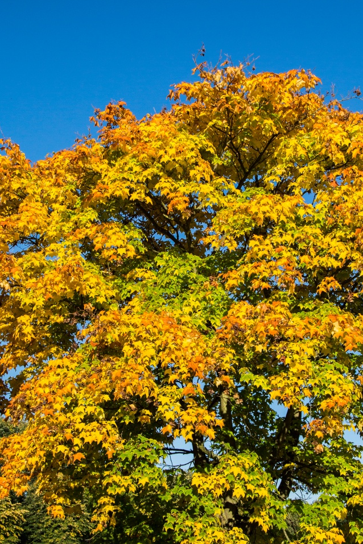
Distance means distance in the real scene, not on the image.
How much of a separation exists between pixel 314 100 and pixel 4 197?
247 inches

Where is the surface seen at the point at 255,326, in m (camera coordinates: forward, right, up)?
(10.03, 1.09, -0.81)

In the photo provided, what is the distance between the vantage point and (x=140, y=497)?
11.4 metres

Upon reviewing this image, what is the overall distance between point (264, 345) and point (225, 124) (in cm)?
552

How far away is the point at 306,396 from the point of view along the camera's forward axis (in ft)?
34.3

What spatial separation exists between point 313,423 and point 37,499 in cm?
4763

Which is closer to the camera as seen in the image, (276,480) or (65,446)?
(65,446)

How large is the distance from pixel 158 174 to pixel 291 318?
3776mm

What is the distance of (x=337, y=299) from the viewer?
491 inches

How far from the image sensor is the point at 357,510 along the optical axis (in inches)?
462

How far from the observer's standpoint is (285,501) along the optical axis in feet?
38.2

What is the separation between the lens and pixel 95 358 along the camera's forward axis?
413 inches

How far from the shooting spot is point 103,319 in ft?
33.6

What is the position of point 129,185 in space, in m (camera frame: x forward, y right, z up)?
(12.45, -0.91, 1.53)

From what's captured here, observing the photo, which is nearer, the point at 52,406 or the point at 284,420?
the point at 52,406

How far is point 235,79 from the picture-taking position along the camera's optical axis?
13260 millimetres

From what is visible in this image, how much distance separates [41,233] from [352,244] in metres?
5.58

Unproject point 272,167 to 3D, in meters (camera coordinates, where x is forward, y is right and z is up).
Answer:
(13.36, 1.78, 2.02)

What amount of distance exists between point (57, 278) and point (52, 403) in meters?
2.00

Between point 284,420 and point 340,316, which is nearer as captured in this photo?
point 340,316

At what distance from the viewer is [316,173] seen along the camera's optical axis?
1261 centimetres
